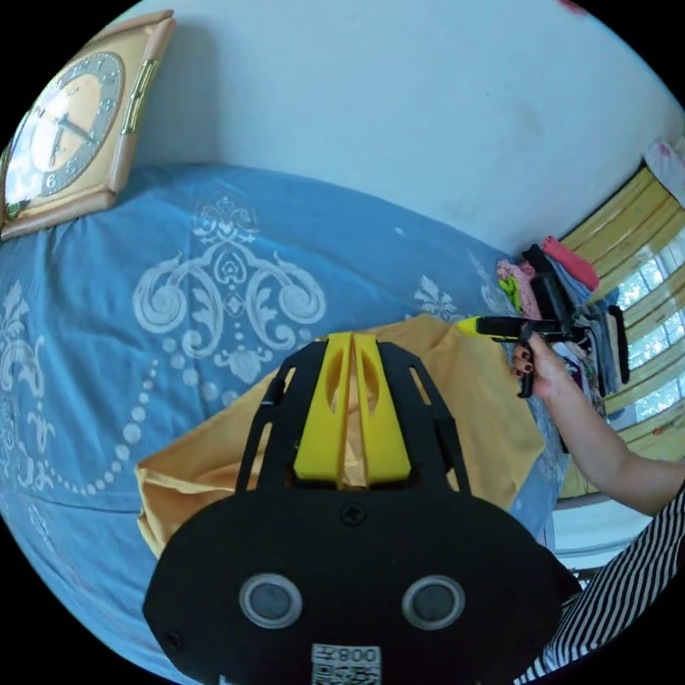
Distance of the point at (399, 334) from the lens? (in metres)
0.349 m

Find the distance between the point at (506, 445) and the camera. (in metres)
0.368 m

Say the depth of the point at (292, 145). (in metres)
0.375 m

